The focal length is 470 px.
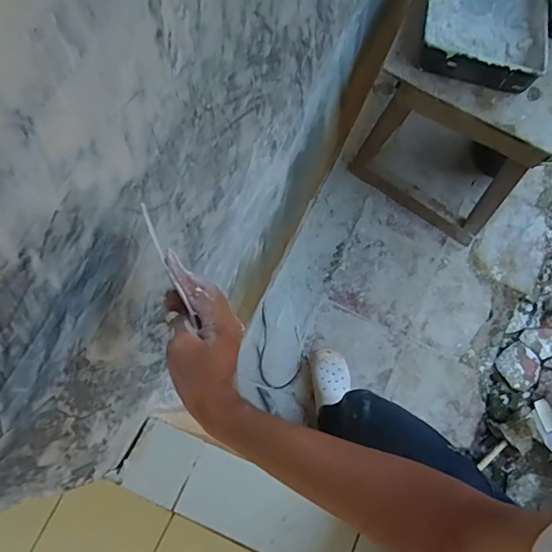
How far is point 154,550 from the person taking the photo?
130.4cm

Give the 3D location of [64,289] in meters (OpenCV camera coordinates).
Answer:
(-0.187, 0.013, 0.434)

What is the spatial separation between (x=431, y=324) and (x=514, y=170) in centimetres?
51.2

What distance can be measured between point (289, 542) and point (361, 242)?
98.6 cm

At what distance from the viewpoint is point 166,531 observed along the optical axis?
1309mm

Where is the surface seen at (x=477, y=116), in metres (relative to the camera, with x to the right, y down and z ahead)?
(0.468, -0.367, 1.072)

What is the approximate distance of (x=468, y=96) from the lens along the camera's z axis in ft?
3.51

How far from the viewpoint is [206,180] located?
645mm

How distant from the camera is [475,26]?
1125 mm

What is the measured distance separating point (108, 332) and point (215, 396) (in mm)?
201

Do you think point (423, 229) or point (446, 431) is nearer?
point (446, 431)

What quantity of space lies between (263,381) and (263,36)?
100.2 centimetres

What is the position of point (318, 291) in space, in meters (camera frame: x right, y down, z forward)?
(0.137, 0.052, 1.486)

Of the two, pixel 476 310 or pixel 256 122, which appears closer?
pixel 256 122

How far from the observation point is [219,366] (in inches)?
16.73

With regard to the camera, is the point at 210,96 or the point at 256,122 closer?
the point at 210,96

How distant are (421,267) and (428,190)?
272mm

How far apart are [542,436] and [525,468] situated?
0.12 meters

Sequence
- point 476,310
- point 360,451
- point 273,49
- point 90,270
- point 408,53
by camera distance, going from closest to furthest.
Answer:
point 360,451 → point 90,270 → point 273,49 → point 408,53 → point 476,310

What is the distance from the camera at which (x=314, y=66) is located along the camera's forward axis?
0.90 meters

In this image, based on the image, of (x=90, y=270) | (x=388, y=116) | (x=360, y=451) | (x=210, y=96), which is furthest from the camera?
(x=388, y=116)

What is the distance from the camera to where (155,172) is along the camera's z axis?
503 millimetres

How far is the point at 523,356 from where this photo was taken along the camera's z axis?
154.4 cm
